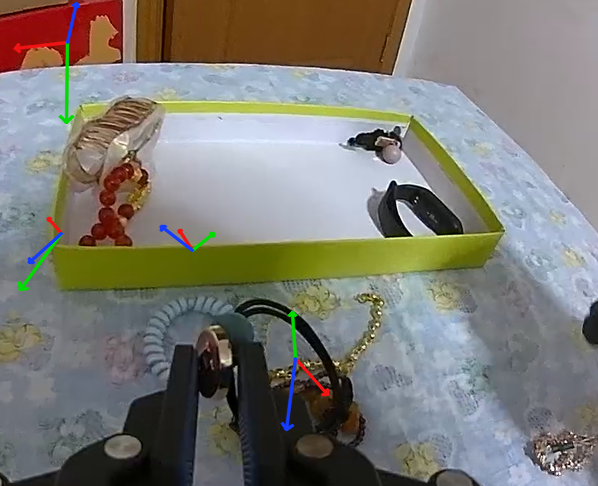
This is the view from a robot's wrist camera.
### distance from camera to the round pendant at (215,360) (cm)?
about 11.5 centimeters

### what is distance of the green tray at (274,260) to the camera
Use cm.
about 24.3 centimeters

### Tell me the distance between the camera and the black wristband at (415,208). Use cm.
about 33.2 centimeters

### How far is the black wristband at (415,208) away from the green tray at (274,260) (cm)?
about 13.9 centimeters

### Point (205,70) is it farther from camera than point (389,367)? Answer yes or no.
yes

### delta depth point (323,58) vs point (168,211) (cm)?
about 102.9 centimeters

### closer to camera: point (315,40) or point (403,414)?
point (403,414)

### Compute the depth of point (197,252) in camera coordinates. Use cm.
about 22.3 centimeters

